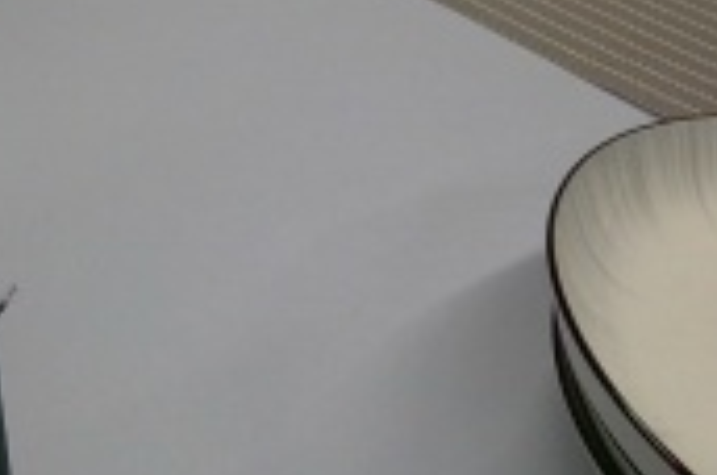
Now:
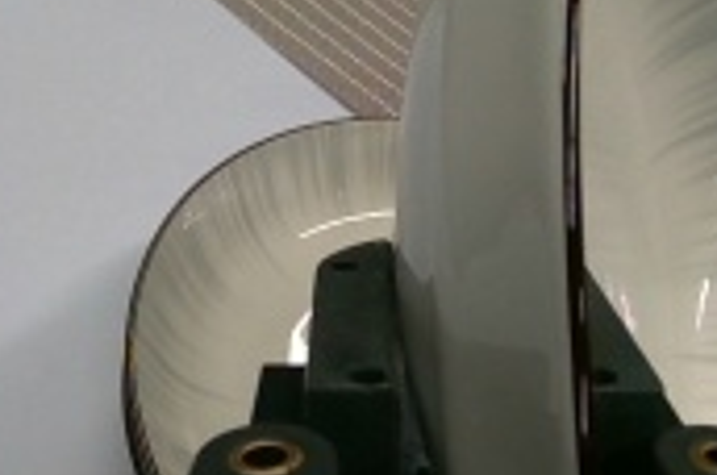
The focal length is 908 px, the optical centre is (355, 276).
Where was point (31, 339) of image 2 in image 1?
[436, 364]
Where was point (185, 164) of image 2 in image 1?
[533, 195]
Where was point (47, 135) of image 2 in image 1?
[403, 183]
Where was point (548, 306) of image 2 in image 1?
moved
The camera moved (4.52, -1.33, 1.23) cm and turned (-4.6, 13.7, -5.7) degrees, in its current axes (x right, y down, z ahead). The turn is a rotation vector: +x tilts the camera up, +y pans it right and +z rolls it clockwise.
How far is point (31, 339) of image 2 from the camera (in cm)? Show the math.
In image 1: (436, 364)
Lens distortion: small
With the camera's turn undone = (436, 364) rotated by (4.6, -13.7, 5.7) degrees = (212, 288)
Disparity in x = 212 - 31 = 181 px
Pixels from centre = 212 - 355 = -143 px
Depth = (focal length * move right - pixels from centre * move ahead) / disparity = (908 * 4.52 - (-143) * 1.23) / 181 = (4104.16 - (-175.89)) / 181 = 4280.05 / 181 = 23.6 cm
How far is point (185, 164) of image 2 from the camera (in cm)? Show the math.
In image 1: (533, 195)
Lens distortion: small
With the camera's turn undone = (533, 195) rotated by (4.6, -13.7, 5.7) degrees = (325, 130)
Disparity in x = 325 - 185 = 140 px
Pixels from centre = 325 - 355 = -30 px
Depth = (focal length * move right - pixels from centre * move ahead) / disparity = (908 * 4.52 - (-30) * 1.23) / 140 = (4104.16 - (-36.9)) / 140 = 4141.06 / 140 = 29.6 cm
